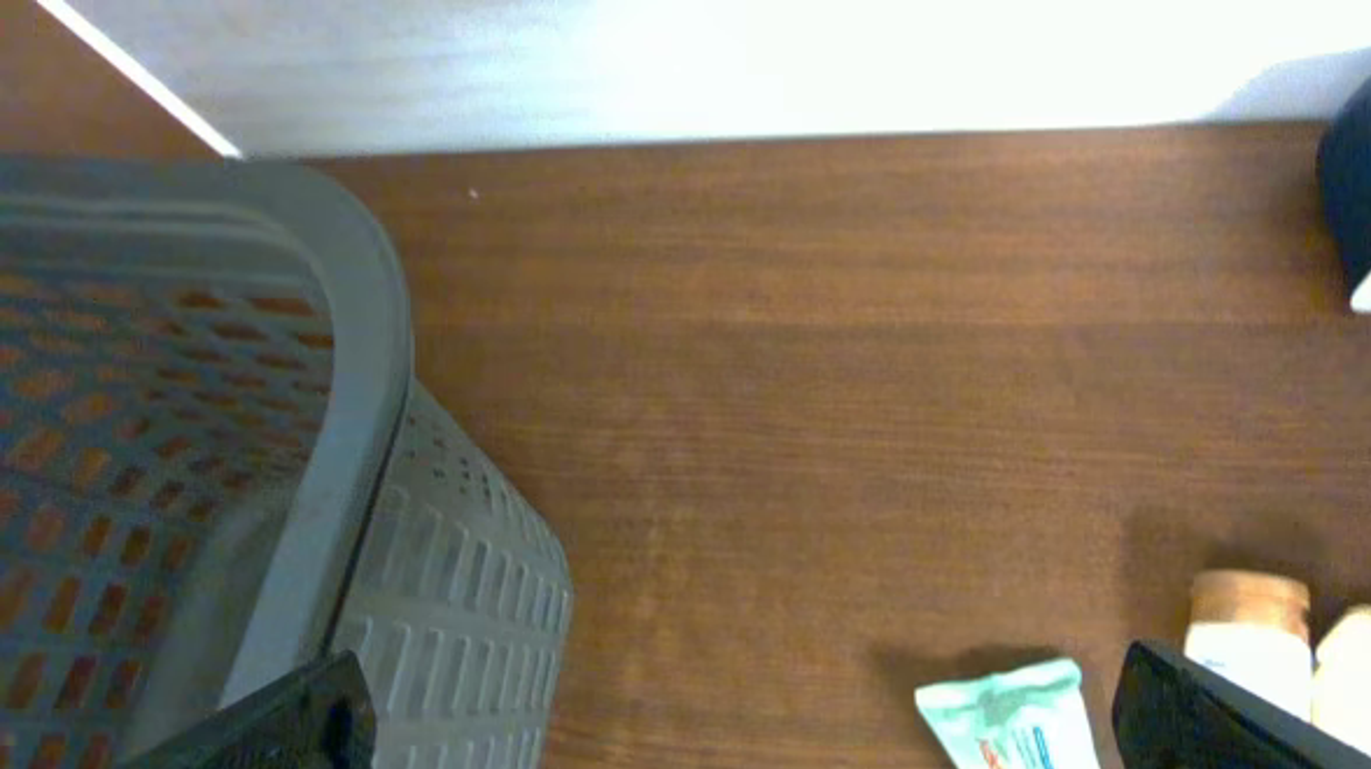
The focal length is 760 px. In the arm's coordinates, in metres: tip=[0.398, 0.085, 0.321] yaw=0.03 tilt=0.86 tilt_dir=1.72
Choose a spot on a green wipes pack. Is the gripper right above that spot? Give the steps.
Green wipes pack: pixel (1008, 718)
Spot straight below the gripper: (834, 722)
Offset right in the picture ≈ 0.084 m
Offset up in the picture ≈ 0.000 m
Picture right, in the arm's axes = (cos(yaw), sin(yaw)) = (cos(0.03), sin(0.03)) = (1.000, 0.030)
Picture up, in the arm's axes = (-sin(yaw), cos(yaw)) = (-0.030, 1.000)
Move = offset right × picture right + offset up × picture up = 0.084 × (1.000, 0.030) + 0.000 × (-0.030, 1.000) = (0.084, 0.003) m
Goal = tip + move = (0.398, 0.085) + (0.084, 0.003) = (0.482, 0.088) m
Distance to move = √(0.084² + 0.003²) = 0.084 m
Lined up (within 0.02 m)? 0.084 ≥ 0.02, so no
